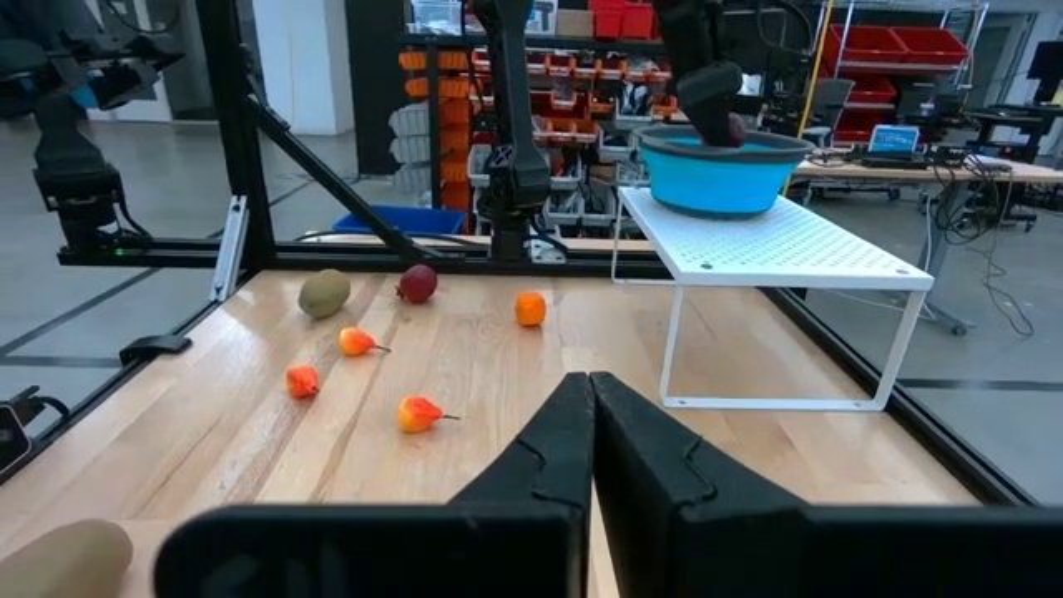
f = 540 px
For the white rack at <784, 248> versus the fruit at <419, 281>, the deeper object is the fruit.
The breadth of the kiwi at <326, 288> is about 4.8 cm.
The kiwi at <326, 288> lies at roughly 63.5 cm from the camera.
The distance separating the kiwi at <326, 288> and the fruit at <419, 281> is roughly 11.0 cm.
